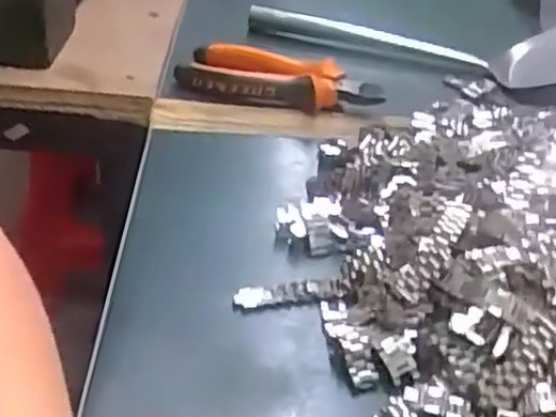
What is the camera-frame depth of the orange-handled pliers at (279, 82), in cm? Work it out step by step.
Edges: (174, 68), (385, 97)
True size across the view ≈ 15.4 cm
Size in pixels = sqrt((385 - 174)^2 + (97 - 68)^2) = 213 px
Focal length ≈ 760 px
Distance from the camera = focal length * true size / size in pixels = 760 * 15.4 / 213 = 54.9 cm
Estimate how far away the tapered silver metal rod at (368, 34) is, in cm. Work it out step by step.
Edges: (249, 17), (488, 62)
True size across the view ≈ 20.6 cm
Size in pixels = sqrt((488 - 249)^2 + (62 - 17)^2) = 243 px
Distance from the camera = focal length * true size / size in pixels = 760 * 20.6 / 243 = 64.4 cm
